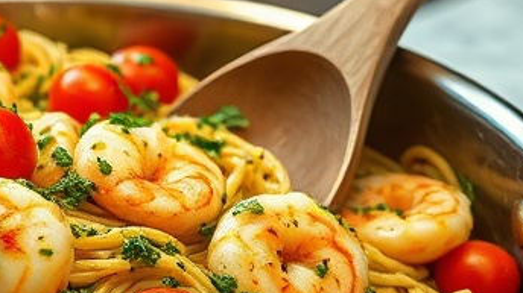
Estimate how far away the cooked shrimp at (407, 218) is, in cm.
52.0
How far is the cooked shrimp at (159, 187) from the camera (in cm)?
49.3
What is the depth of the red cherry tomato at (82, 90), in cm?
55.0
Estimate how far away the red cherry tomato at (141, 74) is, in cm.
57.5
